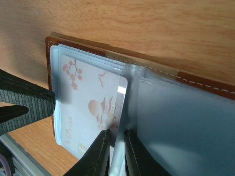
Left or right: which way must the jaws travel to line up with the white blossom-print credit card at (84, 99)?
left
I'm the arm. In my wrist camera, how far is the white blossom-print credit card at (84, 99) above or below where I'm pointing?
0.022 m up
How far is the white blossom-print credit card at (84, 99) beyond where the jaws currently end, along the gripper axis?
0.013 m
